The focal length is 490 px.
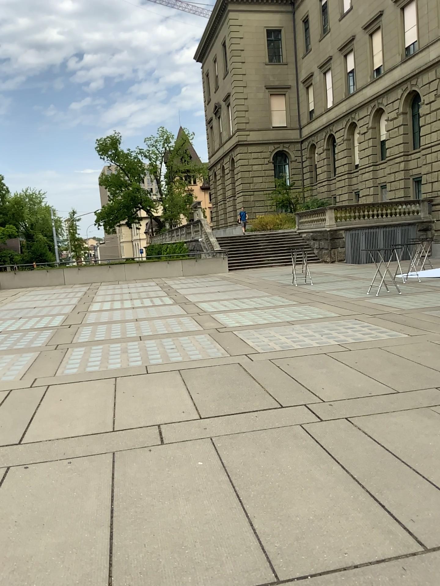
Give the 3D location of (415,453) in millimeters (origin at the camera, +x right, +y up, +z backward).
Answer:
(1324, -1107, -3330)

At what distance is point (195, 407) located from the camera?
14.6ft

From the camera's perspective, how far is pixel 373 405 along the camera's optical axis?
4277mm

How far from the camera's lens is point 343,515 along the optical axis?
8.66 feet

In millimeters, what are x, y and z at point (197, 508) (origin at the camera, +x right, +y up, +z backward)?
(-136, -1244, -2795)

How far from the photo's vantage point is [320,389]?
4.77 metres

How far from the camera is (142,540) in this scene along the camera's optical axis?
8.30ft

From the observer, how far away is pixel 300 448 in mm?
3502

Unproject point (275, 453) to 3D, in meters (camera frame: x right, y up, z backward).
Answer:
(0.38, -1.15, -3.45)

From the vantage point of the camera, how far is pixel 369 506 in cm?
271

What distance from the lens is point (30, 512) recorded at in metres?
2.86

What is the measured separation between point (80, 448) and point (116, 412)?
0.73 meters

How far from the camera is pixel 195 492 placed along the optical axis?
2.97 m

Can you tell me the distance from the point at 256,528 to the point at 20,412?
2.87 m
